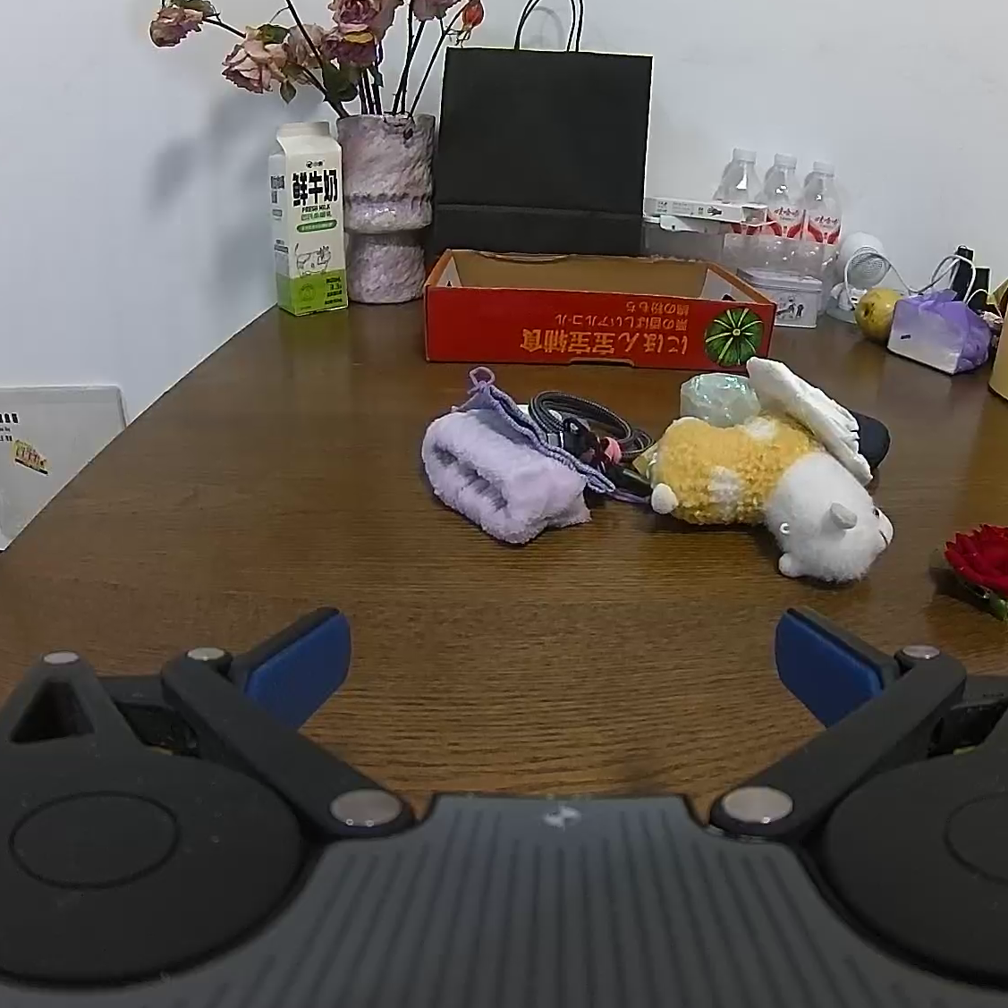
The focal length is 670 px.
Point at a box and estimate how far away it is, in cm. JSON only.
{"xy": [489, 306], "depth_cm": 57.7}
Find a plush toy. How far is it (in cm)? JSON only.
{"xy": [792, 471], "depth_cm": 33.9}
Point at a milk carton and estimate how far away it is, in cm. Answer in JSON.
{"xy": [306, 169], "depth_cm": 67.9}
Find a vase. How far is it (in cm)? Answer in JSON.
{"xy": [385, 148], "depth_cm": 70.9}
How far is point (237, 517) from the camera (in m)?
0.349
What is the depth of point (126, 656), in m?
0.240
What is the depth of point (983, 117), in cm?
82.9
